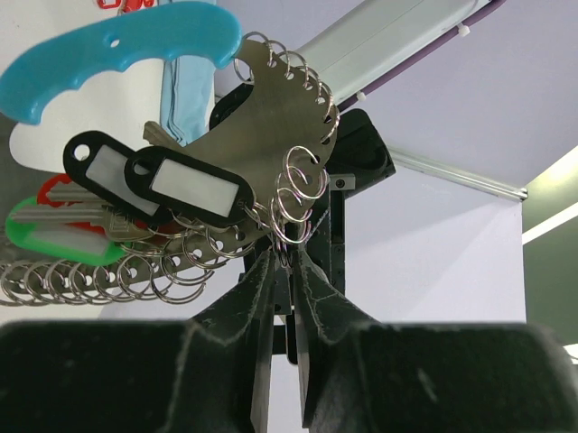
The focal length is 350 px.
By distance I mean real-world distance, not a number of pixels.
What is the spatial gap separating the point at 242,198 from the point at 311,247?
0.257 ft

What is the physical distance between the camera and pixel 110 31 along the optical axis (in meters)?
0.155

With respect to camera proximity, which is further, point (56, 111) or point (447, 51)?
point (447, 51)

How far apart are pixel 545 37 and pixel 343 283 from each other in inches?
30.06

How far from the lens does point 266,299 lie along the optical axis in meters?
0.099

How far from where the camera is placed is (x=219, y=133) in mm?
185

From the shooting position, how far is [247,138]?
18.2cm

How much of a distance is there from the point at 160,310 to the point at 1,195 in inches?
17.28

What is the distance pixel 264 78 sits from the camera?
178mm

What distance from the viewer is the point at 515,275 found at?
3.134 feet

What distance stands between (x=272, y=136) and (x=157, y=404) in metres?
0.160

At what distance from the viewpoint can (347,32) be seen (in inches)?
10.43

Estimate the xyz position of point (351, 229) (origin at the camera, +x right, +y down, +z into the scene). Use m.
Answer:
(0.165, 0.031, 0.924)

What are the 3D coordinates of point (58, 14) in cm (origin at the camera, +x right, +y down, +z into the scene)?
(-24.6, -21.7, 37.2)

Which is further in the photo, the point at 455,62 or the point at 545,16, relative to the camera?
the point at 455,62

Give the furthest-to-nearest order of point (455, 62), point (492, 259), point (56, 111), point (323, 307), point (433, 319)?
point (492, 259) → point (433, 319) → point (455, 62) → point (56, 111) → point (323, 307)

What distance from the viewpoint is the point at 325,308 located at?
8.7 cm

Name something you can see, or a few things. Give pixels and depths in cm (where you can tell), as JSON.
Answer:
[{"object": "black tags", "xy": [194, 185], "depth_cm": 14.0}, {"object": "keys", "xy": [108, 221]}, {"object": "keyring", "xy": [241, 72]}, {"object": "green tag", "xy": [50, 242]}]
